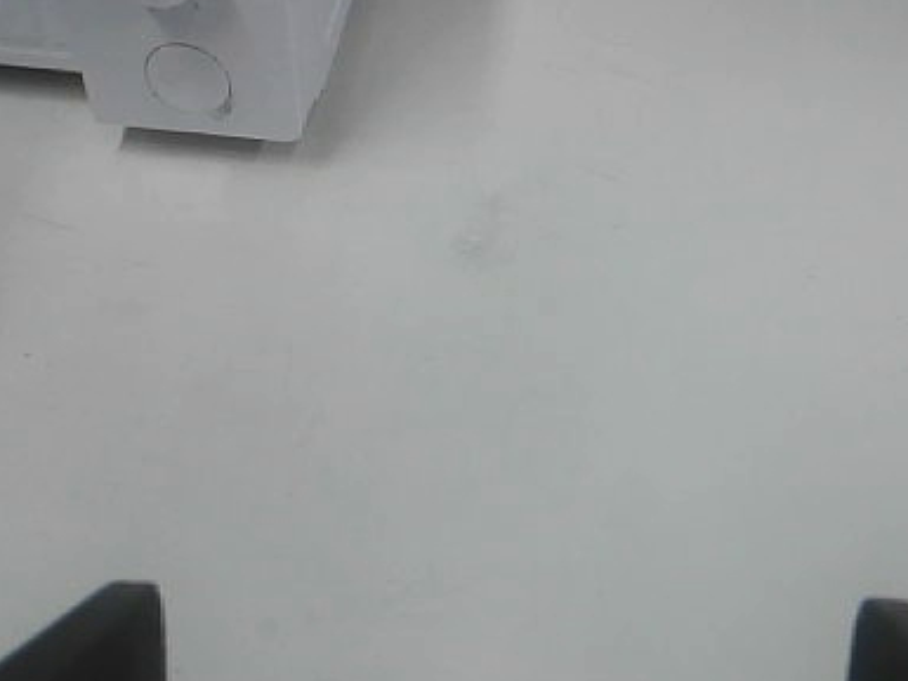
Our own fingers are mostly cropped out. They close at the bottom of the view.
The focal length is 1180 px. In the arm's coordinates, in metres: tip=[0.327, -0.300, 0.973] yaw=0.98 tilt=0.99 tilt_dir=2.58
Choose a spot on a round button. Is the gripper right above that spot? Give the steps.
Round button: pixel (185, 78)
Where the gripper would land: below the picture
Gap right in the picture ~ -0.142 m
Gap up in the picture ~ 0.347 m
Picture right, in the arm's axes = (cos(yaw), sin(yaw)) = (cos(0.98), sin(0.98)) = (0.557, 0.830)
Picture up, in the arm's axes = (-sin(yaw), cos(yaw)) = (-0.830, 0.557)
Move = gap right * picture right + gap up * picture up = -0.142 * (0.557, 0.830) + 0.347 * (-0.830, 0.557) = (-0.367, 0.075) m
Goal = tip + move = (0.327, -0.300) + (-0.367, 0.075) = (-0.040, -0.225) m
Distance to move = sqrt((-0.367)**2 + 0.075**2) = 0.375 m
Lined up (within 0.02 m)? 0.375 >= 0.02, so no
